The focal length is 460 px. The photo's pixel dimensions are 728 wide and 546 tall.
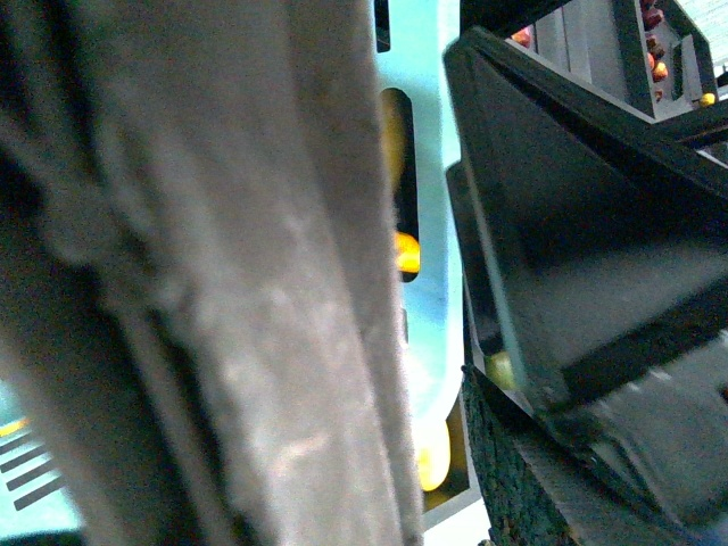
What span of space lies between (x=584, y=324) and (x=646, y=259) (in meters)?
0.019

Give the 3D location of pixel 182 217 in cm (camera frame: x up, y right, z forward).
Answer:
(0.9, -2.6, 6.5)

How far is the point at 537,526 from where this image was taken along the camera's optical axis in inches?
2.52

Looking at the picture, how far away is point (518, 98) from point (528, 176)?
0.020 m

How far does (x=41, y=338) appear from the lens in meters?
0.061

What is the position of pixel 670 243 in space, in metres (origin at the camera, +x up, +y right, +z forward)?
(0.007, 0.060, 0.088)

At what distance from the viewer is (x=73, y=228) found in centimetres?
6.3

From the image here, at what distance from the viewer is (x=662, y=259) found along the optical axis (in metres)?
0.088

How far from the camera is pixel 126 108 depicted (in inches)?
2.42

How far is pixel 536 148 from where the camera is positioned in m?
0.103

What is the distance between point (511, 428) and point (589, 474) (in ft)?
0.043

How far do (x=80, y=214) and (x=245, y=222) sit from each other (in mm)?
23

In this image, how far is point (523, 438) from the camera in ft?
0.236

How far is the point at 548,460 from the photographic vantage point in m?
0.068

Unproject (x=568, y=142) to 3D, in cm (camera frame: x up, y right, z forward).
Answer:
(3.0, 4.6, 10.1)

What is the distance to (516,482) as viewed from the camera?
0.230ft
